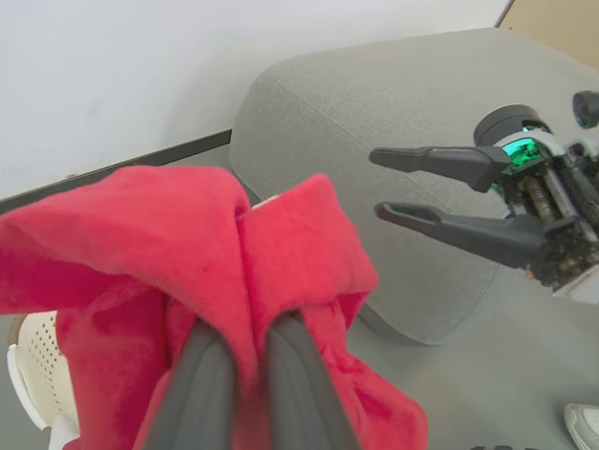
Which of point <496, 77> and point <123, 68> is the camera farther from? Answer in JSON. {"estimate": "point <496, 77>"}
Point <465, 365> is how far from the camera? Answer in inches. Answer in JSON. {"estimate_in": 29.5}
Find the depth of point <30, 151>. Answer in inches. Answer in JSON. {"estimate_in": 25.5}
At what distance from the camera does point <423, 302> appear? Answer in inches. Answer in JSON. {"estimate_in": 23.1}
